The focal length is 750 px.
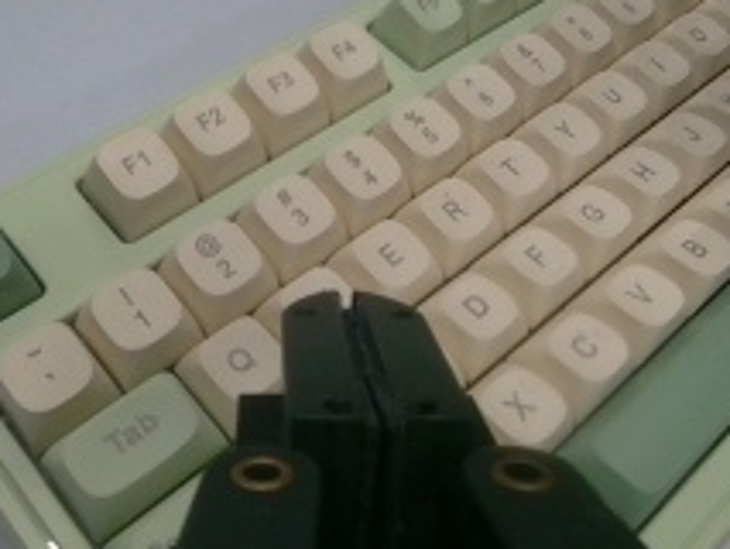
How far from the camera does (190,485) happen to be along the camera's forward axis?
0.12m

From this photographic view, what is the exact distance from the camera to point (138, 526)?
0.11 m

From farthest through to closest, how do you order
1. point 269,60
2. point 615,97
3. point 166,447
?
point 615,97 > point 269,60 > point 166,447

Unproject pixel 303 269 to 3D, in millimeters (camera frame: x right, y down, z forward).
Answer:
(-13, -1, 148)

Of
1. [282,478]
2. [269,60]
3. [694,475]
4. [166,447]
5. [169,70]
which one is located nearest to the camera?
[282,478]

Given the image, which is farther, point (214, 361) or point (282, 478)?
point (214, 361)

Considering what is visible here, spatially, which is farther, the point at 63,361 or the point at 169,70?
the point at 169,70

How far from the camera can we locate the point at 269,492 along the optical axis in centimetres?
6.7

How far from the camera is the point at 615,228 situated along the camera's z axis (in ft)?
0.54

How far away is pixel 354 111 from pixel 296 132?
0.02m

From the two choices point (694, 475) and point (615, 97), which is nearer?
point (694, 475)

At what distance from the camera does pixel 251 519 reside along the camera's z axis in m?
0.06

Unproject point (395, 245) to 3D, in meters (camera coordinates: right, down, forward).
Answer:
(0.006, -0.006, 0.152)

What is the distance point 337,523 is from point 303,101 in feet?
0.36

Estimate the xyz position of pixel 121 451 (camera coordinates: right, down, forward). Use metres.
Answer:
(-0.040, 0.029, 0.118)

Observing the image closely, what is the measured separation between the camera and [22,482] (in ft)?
0.38

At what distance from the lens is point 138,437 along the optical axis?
0.12 m

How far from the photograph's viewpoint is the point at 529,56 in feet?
0.61

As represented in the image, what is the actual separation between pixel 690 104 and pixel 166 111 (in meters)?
0.13

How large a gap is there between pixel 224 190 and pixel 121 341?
44 millimetres

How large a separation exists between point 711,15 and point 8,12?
0.672ft

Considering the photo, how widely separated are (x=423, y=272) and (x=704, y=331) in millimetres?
56

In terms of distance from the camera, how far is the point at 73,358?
0.402 ft
